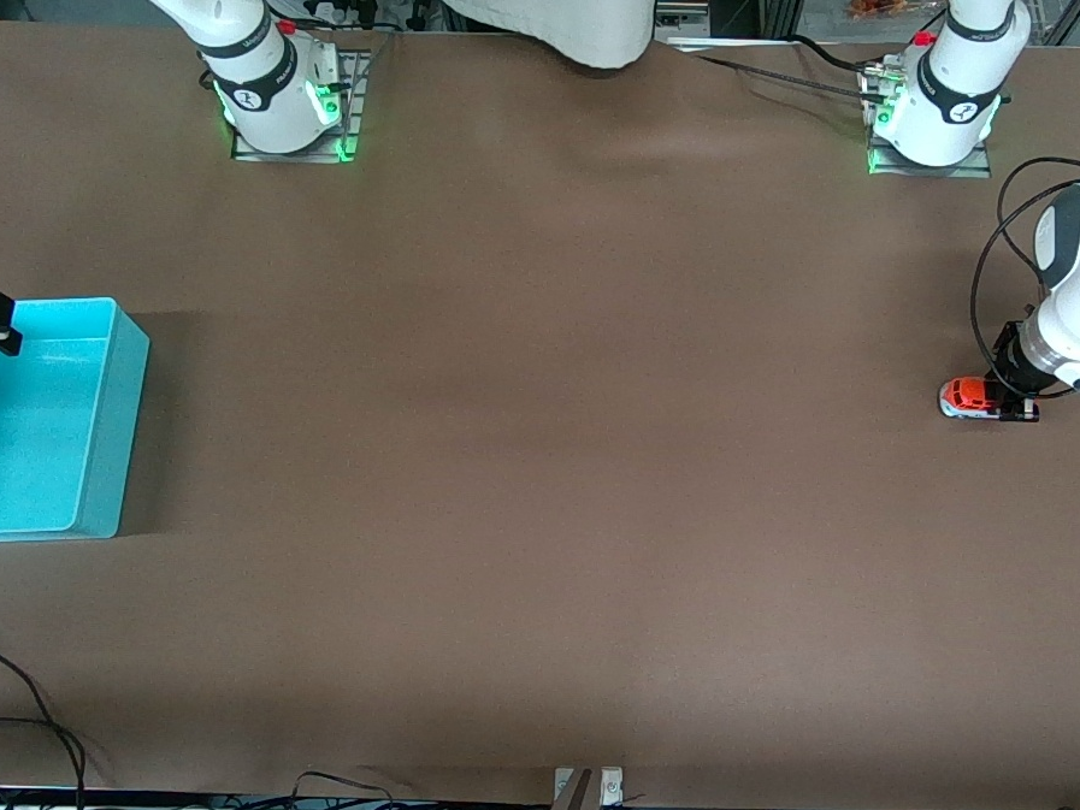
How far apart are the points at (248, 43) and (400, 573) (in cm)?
75.2
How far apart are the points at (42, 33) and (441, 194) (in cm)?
76.7
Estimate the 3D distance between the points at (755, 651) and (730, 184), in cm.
70.9
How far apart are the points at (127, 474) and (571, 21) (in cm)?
92.9
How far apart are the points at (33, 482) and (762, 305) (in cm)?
105.9
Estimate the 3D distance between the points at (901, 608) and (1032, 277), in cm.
55.2
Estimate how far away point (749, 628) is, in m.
1.022
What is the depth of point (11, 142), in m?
1.266
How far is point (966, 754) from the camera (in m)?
0.973
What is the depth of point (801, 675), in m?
1.003
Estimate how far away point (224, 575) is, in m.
1.039
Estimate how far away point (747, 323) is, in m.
1.160
